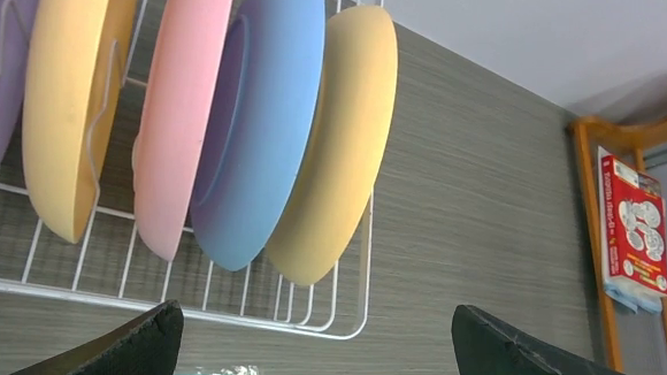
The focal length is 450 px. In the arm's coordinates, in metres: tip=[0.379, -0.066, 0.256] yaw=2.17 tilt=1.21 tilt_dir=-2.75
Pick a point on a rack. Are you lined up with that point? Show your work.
Rack: pixel (12, 254)
Spot straight below the gripper: (173, 353)
Offset right in the picture ≈ -0.114 m
Offset up in the picture ≈ 0.062 m
Picture right, in the arm's axes = (cos(yaw), sin(yaw)) = (cos(2.17), sin(2.17)) = (-0.564, 0.826)
Picture up, in the arm's axes = (-sin(yaw), cos(yaw)) = (-0.826, -0.564)
Move = offset right × picture right + offset up × picture up = -0.114 × (-0.564, 0.826) + 0.062 × (-0.826, -0.564) = (0.013, -0.129) m
New position = tip + move = (0.379, -0.066) + (0.013, -0.129) = (0.392, -0.195) m
Distance to move = √(0.013² + (-0.129)²) = 0.130 m
Lined up (within 0.02 m)? 0.130 ≥ 0.02, so no
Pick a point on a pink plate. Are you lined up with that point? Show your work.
Pink plate: pixel (183, 76)
Spot straight below the gripper: (173, 353)
Offset right in the picture ≈ -0.044 m (measured in the arm's xy plane; from this camera angle, the point appears right of the landing spot)
Offset up in the picture ≈ 0.105 m
Picture right, in the arm's axes = (cos(yaw), sin(yaw)) = (cos(2.17), sin(2.17)) = (-0.564, 0.826)
Picture up, in the arm's axes = (-sin(yaw), cos(yaw)) = (-0.826, -0.564)
Move = offset right × picture right + offset up × picture up = -0.044 × (-0.564, 0.826) + 0.105 × (-0.826, -0.564) = (-0.062, -0.096) m
New position = tip + move = (0.379, -0.066) + (-0.062, -0.096) = (0.317, -0.162) m
Distance to move = √((-0.062)² + (-0.096)²) = 0.114 m
Lined up (within 0.02 m)? 0.114 ≥ 0.02, so no
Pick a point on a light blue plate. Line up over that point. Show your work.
Light blue plate: pixel (259, 124)
Spot straight below the gripper: (173, 353)
Offset right in the picture ≈ -0.005 m (measured in the arm's xy plane; from this camera angle, the point appears right of the landing spot)
Offset up in the picture ≈ 0.098 m
Picture right, in the arm's axes = (cos(yaw), sin(yaw)) = (cos(2.17), sin(2.17)) = (-0.564, 0.826)
Picture up, in the arm's axes = (-sin(yaw), cos(yaw)) = (-0.826, -0.564)
Move = offset right × picture right + offset up × picture up = -0.005 × (-0.564, 0.826) + 0.098 × (-0.826, -0.564) = (-0.078, -0.059) m
New position = tip + move = (0.379, -0.066) + (-0.078, -0.059) = (0.301, -0.125) m
Distance to move = √((-0.078)² + (-0.059)²) = 0.098 m
Already lined up (within 0.02 m)? 0.098 ≥ 0.02, so no
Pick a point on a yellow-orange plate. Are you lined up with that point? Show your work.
Yellow-orange plate: pixel (313, 234)
Spot straight below the gripper: (173, 353)
Offset right in the picture ≈ 0.043 m
Offset up in the picture ≈ 0.060 m
Picture right, in the arm's axes = (cos(yaw), sin(yaw)) = (cos(2.17), sin(2.17)) = (-0.564, 0.826)
Picture up, in the arm's axes = (-sin(yaw), cos(yaw)) = (-0.826, -0.564)
Move = offset right × picture right + offset up × picture up = 0.043 × (-0.564, 0.826) + 0.060 × (-0.826, -0.564) = (-0.074, 0.002) m
New position = tip + move = (0.379, -0.066) + (-0.074, 0.002) = (0.305, -0.064) m
Distance to move = √((-0.074)² + 0.002²) = 0.074 m
Lined up (within 0.02 m)? 0.074 ≥ 0.02, so no
